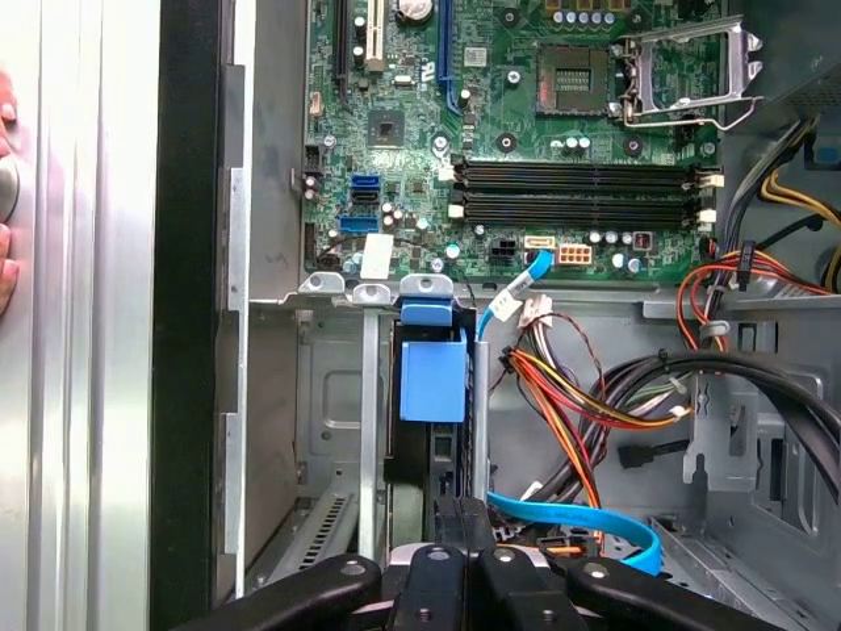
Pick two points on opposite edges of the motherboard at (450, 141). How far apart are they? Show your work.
Physical size ~ 24.8 cm
Opposite edges: (305, 141), (716, 141)
Size in pixels = 716 - 305 = 411 px
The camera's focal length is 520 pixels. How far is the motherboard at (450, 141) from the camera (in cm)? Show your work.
Distance = focal length * physical size / size in pixels = 520 * 24.8 / 411 = 31.4 cm
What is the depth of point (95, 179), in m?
0.334
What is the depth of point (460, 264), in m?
0.314
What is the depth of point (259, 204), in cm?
24.6
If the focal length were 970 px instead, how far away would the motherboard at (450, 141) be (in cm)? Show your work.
Distance = focal length * physical size / size in pixels = 970 * 24.8 / 411 = 58.5 cm
